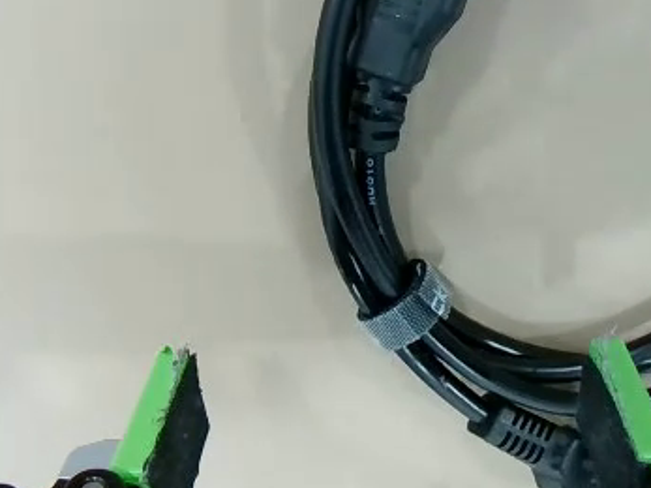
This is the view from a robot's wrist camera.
**the depth at pixel (323,449)? A rough figure will do. Write numbers in words.**
Twenty centimetres.

**the depth at pixel (194,340)? A rough figure will do. Write numbers in words.**
Eighteen centimetres.

**the depth at pixel (199,62)? A rough figure will do. Write numbers in words.**
Fifteen centimetres.

**the depth at pixel (370,470)? A rough figure will do. Write numbers in words.**
Twenty centimetres.

